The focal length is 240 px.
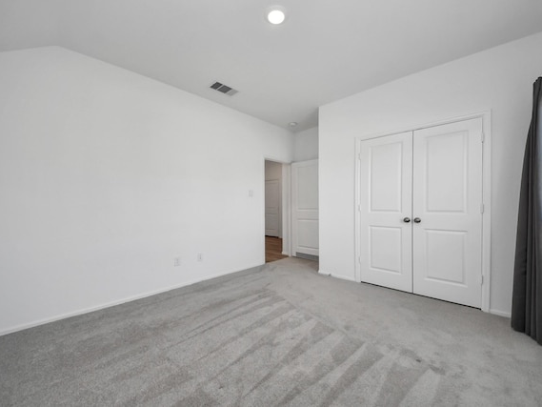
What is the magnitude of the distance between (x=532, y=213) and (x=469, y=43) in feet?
5.65

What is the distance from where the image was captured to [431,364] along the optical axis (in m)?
1.60

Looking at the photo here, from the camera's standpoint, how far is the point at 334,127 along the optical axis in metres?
3.57

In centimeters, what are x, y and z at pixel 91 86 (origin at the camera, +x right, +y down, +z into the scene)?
(-190, -125, 256)

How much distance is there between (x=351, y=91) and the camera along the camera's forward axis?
10.8 feet

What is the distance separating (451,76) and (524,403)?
290cm

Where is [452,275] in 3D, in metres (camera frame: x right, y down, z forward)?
(2.05, 0.81, 2.59)

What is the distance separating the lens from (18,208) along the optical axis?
2.18 meters

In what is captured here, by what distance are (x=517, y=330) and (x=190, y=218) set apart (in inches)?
144

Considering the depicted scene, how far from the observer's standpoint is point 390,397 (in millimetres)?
1340

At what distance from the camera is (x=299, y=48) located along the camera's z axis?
7.80 ft

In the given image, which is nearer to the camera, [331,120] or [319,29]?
[319,29]

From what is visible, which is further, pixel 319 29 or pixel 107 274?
pixel 107 274

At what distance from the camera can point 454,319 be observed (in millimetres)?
2214

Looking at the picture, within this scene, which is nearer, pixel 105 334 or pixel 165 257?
pixel 105 334

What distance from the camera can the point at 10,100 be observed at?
215 cm

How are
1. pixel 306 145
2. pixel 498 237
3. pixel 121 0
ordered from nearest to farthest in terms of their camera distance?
pixel 121 0
pixel 498 237
pixel 306 145

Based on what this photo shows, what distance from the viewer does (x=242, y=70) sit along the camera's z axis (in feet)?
9.17

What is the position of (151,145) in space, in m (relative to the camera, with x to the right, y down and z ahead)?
(-1.49, -0.73, 3.00)

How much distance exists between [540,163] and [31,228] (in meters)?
4.38

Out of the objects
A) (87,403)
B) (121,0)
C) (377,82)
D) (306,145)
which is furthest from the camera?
(306,145)

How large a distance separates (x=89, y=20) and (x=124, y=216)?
1862 mm

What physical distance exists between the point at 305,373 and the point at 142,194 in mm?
2566
